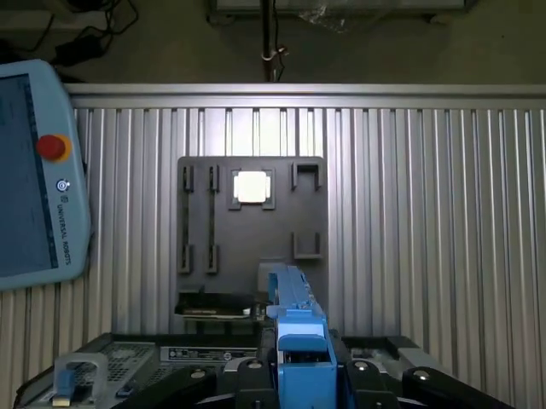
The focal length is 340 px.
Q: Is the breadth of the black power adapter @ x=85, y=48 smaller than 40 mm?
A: No
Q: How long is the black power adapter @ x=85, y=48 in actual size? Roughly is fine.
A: Approx. 198 mm
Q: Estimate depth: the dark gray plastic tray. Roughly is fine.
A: Approx. 460 mm
